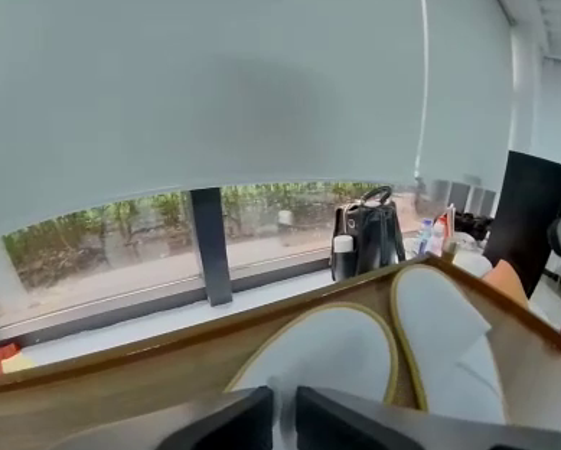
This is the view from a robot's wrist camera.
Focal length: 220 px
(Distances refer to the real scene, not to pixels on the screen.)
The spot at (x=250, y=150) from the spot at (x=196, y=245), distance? It's about 28.2 cm.
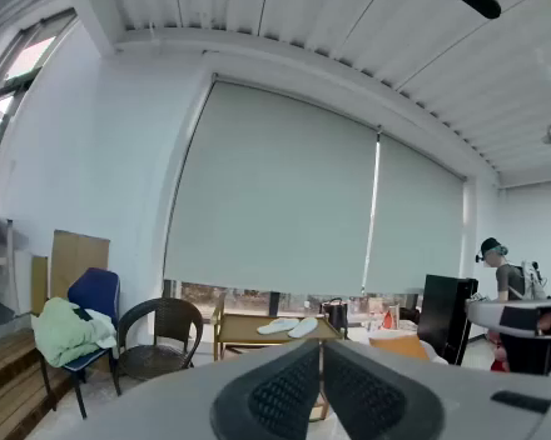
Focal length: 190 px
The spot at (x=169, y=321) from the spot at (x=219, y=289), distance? It's about 67.8 cm.
